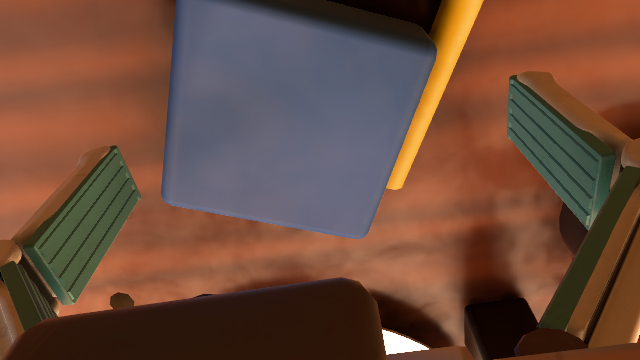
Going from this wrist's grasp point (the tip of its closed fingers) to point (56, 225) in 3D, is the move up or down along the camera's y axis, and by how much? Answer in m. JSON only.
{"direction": "down", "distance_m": 0.029}

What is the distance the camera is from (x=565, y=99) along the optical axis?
0.135m

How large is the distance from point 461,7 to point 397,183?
8.6cm

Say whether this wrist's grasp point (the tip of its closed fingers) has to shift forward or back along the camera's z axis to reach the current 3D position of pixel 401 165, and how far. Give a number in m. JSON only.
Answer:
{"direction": "forward", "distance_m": 0.048}

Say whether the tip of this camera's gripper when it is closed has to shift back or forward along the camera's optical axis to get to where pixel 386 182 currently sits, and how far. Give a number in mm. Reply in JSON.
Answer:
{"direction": "forward", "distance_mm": 32}

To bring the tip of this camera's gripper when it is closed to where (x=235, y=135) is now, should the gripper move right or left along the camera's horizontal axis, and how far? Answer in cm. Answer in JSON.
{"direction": "left", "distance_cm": 3.2}

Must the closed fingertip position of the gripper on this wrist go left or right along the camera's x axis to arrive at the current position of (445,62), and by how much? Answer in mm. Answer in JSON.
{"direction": "right", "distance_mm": 56}

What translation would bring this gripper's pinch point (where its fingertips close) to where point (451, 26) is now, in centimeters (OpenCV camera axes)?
(5.6, -4.6, 1.1)

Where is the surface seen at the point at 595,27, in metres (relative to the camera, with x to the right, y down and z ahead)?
(0.122, -0.068, 0.202)

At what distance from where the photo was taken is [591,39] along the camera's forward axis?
20.5cm

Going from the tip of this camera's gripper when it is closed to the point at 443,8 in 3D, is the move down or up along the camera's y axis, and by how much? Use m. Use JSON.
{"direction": "up", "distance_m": 0.054}

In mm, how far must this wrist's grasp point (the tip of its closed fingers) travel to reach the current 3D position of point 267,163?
31

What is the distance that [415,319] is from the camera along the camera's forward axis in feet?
0.990

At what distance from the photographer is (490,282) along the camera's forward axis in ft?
0.934

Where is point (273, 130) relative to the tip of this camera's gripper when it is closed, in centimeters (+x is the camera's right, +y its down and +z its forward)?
(-1.6, -0.5, 1.5)

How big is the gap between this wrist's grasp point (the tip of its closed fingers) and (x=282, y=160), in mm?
27

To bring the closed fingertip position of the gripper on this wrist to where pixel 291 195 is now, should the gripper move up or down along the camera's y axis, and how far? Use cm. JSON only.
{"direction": "down", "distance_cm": 2.2}

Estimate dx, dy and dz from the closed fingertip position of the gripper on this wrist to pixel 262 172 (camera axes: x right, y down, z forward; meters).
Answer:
(-0.022, 0.012, 0.025)
